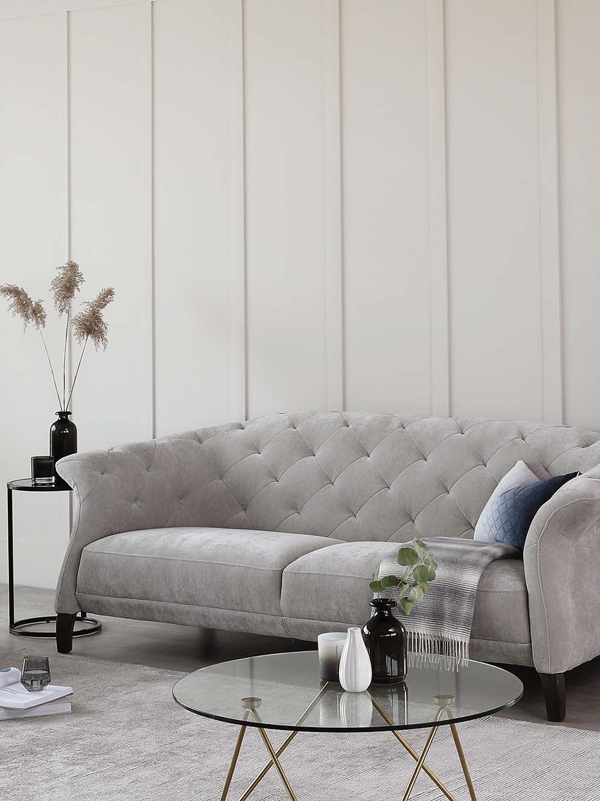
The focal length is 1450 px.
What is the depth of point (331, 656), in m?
3.48
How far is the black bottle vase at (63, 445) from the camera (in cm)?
634.4
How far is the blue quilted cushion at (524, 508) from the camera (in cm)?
493.8
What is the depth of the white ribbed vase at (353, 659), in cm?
337.3
